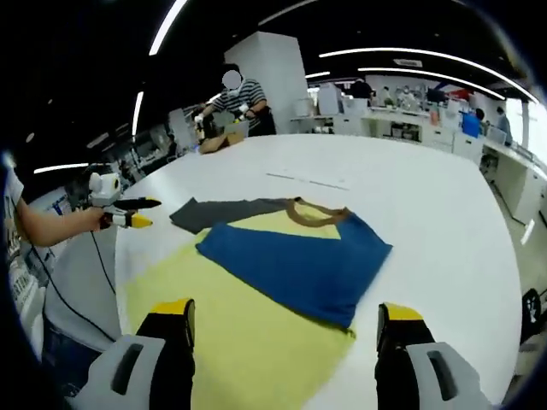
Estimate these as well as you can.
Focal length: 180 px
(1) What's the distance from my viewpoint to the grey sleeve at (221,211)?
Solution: About 42.6 cm.
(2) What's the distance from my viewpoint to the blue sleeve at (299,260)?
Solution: About 25.6 cm.
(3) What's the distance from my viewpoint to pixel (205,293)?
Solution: About 24.0 cm.
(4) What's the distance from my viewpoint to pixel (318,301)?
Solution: About 19.9 cm.
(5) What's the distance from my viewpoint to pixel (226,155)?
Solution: About 98.1 cm.
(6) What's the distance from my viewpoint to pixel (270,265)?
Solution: About 26.0 cm.
